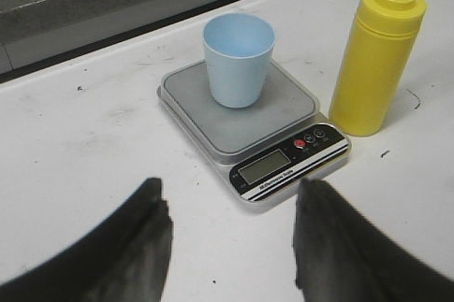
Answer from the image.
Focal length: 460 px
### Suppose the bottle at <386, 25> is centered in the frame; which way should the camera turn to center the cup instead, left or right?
left

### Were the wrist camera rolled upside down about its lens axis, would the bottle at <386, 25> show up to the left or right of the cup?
left

